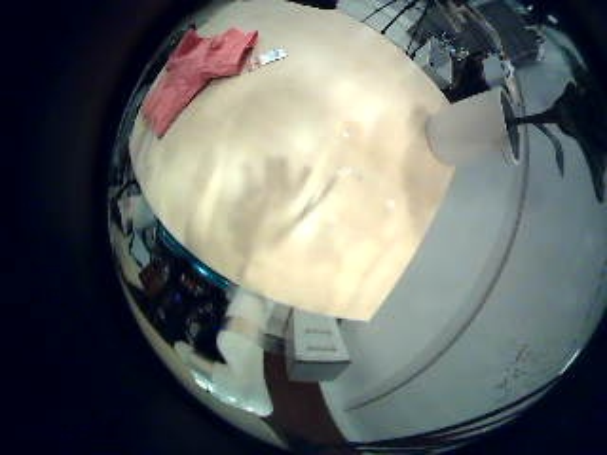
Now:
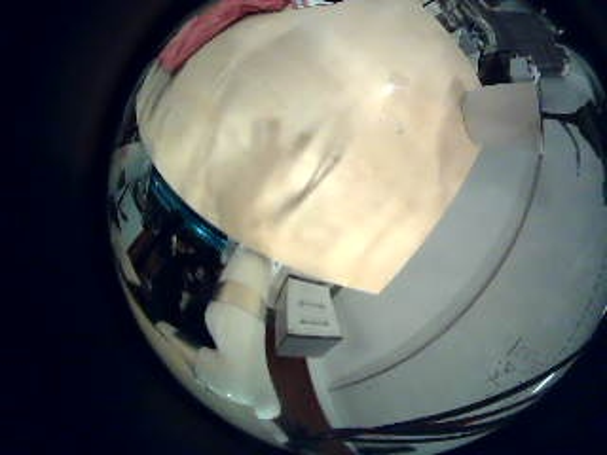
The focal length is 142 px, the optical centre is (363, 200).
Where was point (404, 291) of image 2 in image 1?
[406, 311]
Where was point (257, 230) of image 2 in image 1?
[249, 276]
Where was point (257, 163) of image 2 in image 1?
[240, 225]
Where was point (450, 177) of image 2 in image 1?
[423, 205]
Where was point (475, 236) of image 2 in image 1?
[468, 249]
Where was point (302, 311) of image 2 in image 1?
[309, 339]
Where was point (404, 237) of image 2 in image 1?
[384, 269]
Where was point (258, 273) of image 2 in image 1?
[255, 310]
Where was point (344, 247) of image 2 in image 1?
[325, 285]
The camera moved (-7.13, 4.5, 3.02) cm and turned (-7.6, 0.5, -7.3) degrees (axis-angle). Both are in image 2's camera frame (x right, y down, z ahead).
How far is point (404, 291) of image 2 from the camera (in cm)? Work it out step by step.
Same point in image 1: (406, 311)
Lens distortion: too large to triangulate
Depth by eye ~ 66.1 cm
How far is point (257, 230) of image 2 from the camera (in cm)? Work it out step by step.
Same point in image 1: (249, 276)
Lens distortion: too large to triangulate
Depth by eye ~ 20.7 cm
